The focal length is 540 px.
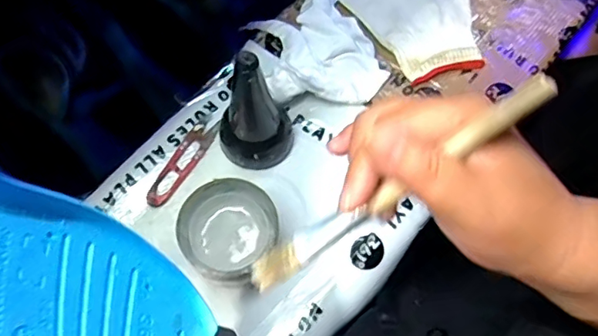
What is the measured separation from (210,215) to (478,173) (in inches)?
10.86

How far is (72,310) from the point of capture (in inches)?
9.19

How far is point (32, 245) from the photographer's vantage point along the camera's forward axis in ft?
0.73

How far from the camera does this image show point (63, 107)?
553 mm

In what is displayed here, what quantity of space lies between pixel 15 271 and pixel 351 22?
1.374 feet

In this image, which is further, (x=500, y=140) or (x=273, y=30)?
(x=273, y=30)

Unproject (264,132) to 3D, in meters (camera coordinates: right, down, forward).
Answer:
(-0.030, -0.031, 0.476)

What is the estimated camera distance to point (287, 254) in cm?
25.7

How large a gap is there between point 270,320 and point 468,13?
1.246 ft

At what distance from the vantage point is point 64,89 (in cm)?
55.2

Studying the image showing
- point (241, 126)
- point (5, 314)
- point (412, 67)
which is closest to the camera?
point (5, 314)

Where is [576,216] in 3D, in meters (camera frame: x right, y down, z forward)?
(0.126, 0.022, 0.247)

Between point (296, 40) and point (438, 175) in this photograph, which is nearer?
point (438, 175)

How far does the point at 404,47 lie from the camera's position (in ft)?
1.84

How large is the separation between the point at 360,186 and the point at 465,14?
42.0 centimetres

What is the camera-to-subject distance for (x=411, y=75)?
0.55 metres

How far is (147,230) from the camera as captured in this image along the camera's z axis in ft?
1.62

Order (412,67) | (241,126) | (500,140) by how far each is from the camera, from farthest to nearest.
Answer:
(412,67), (241,126), (500,140)

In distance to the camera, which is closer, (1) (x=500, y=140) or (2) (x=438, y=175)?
(2) (x=438, y=175)

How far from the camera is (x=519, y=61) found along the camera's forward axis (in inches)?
22.71

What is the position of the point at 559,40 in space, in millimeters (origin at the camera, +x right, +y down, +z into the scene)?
(282, -138, 586)

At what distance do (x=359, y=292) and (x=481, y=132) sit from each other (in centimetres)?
27.3

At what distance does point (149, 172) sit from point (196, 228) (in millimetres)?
89
